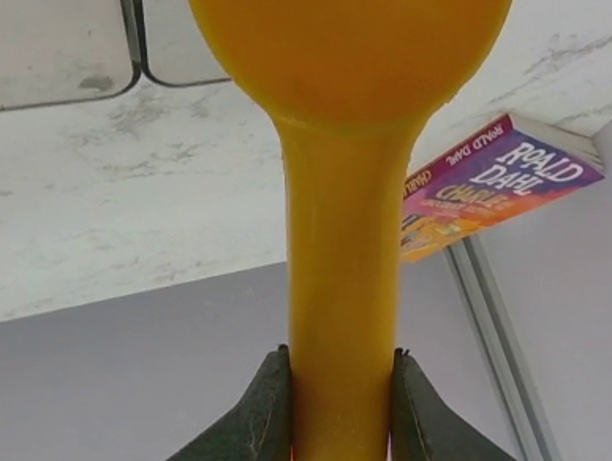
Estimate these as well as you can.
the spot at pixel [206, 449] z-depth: 8.6 cm
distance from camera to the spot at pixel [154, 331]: 55.4 cm
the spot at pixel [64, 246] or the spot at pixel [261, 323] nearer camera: the spot at pixel [64, 246]
